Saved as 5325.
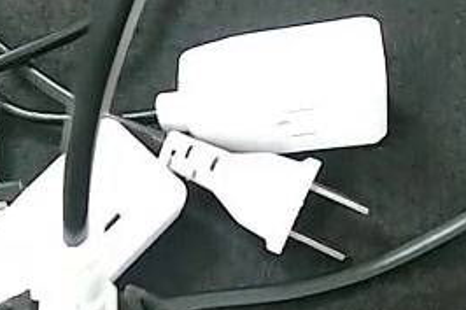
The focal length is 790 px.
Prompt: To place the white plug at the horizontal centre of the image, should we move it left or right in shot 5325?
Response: Left.

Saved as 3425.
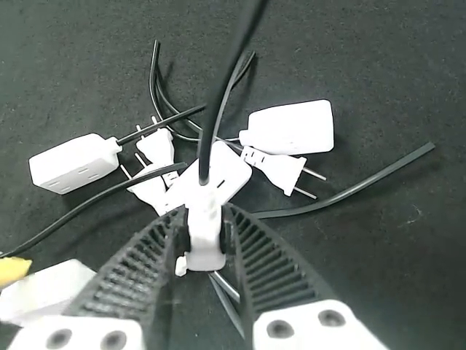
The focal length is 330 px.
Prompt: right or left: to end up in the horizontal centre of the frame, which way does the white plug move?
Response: Right.

